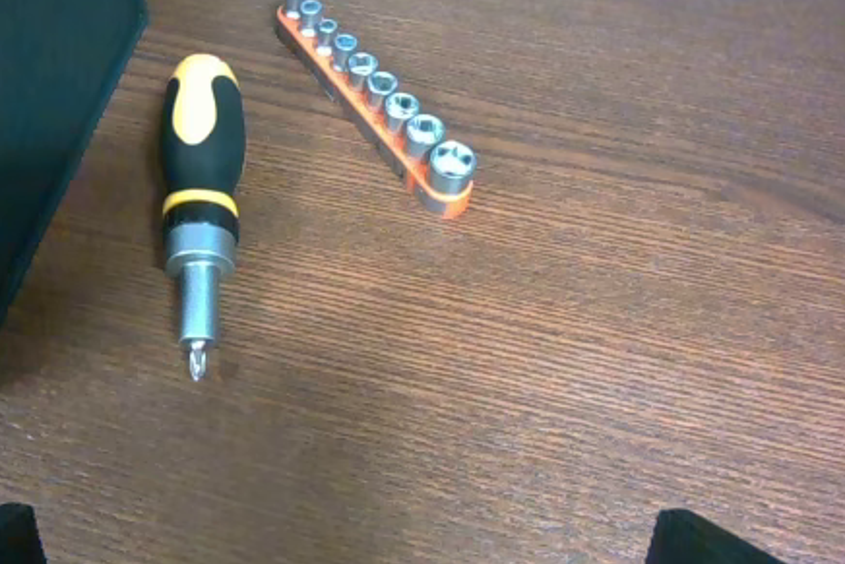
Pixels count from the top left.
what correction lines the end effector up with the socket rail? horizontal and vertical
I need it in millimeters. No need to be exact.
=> right 11 and up 48
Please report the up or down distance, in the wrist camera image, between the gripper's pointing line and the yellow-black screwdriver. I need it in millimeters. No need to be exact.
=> up 26
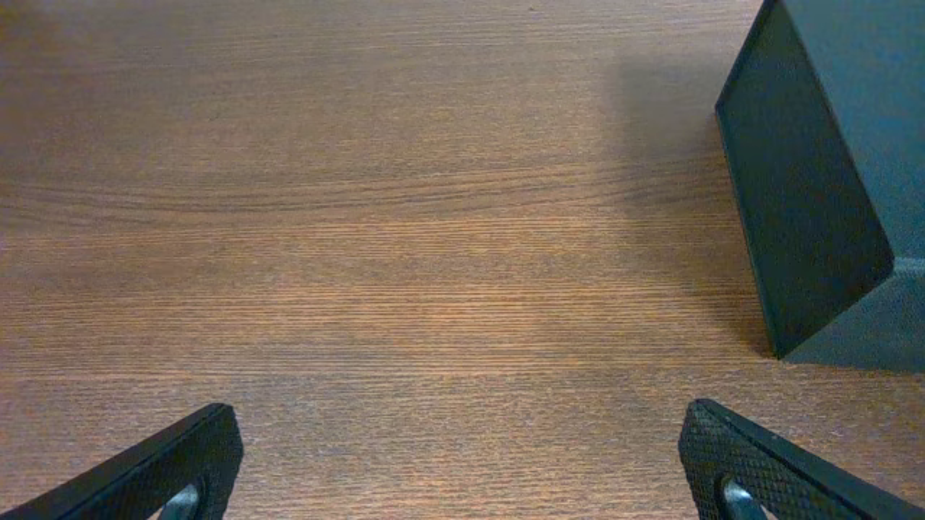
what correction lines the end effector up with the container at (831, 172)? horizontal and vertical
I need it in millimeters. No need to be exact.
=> right 150 and up 21
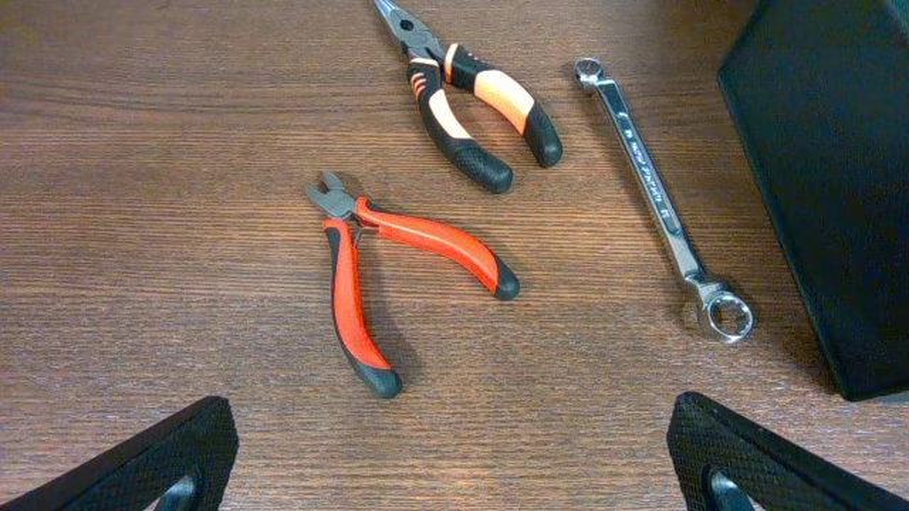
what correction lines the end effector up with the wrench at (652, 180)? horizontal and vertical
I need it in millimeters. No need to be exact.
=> right 92 and up 9
